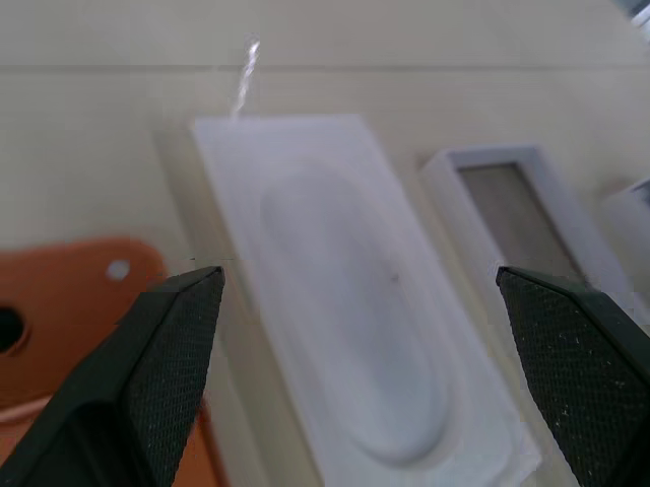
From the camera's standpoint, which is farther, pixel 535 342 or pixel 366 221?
pixel 366 221

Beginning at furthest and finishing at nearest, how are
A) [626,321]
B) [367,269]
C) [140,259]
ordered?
[367,269] → [140,259] → [626,321]

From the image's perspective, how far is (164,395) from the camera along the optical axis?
0.066m

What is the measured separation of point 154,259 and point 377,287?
0.094m

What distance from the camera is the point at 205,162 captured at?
0.170 metres

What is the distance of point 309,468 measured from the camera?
131mm

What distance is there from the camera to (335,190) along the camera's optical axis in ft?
0.635

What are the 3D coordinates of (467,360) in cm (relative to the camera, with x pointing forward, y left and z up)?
(17.9, -6.4, -5.2)

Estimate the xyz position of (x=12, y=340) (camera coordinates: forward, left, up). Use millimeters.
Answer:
(107, 85, -26)

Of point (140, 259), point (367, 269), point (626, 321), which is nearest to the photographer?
point (626, 321)

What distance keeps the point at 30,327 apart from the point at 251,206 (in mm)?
87

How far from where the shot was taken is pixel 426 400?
0.540 feet

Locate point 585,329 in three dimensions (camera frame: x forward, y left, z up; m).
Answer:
(0.069, -0.045, -0.015)

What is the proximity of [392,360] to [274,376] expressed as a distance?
0.170 feet

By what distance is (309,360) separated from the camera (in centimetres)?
14.9

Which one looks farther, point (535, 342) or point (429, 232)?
point (429, 232)

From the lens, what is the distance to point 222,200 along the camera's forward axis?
0.164 m

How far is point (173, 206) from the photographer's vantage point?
0.155 metres

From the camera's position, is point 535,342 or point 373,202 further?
point 373,202

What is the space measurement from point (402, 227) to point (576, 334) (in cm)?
13.2

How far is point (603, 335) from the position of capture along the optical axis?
0.213 feet

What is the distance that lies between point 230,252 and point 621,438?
0.129 metres
